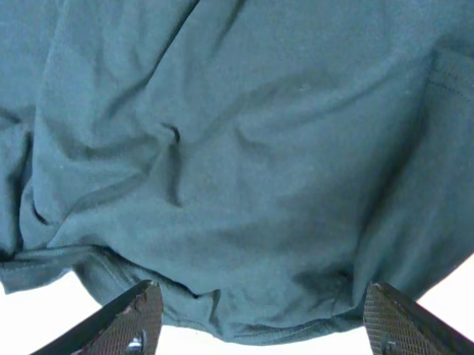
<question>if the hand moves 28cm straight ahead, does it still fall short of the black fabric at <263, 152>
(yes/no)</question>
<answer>no</answer>
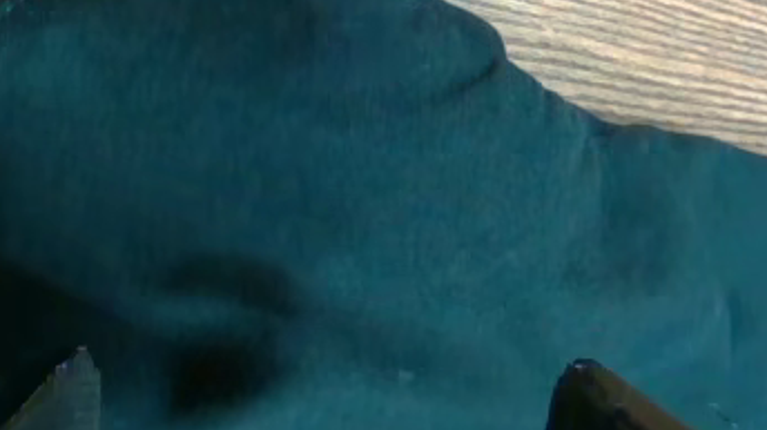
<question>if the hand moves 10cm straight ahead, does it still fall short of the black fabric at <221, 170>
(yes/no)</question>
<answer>no</answer>
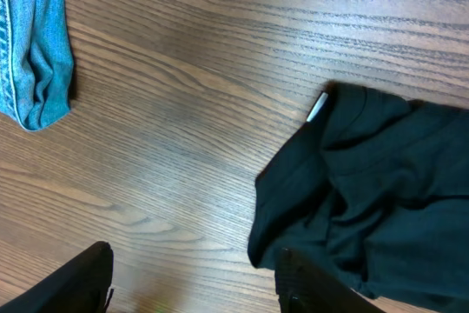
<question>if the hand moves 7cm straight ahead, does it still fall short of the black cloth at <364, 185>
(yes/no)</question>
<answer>yes</answer>
